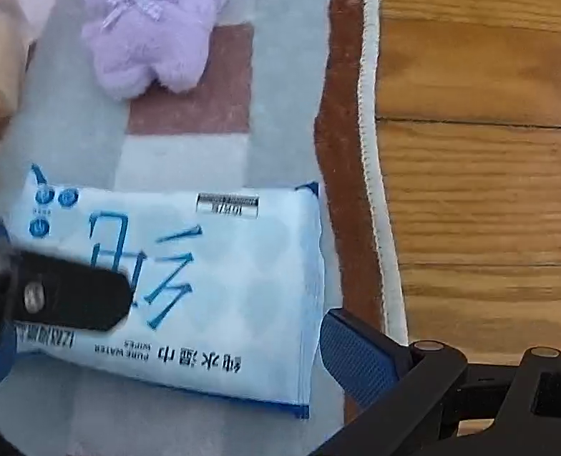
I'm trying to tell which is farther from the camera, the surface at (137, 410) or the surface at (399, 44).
the surface at (399, 44)

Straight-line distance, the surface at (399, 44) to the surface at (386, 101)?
3.7 centimeters

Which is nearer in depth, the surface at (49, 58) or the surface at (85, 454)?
the surface at (85, 454)

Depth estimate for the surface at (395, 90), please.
23.4 centimeters

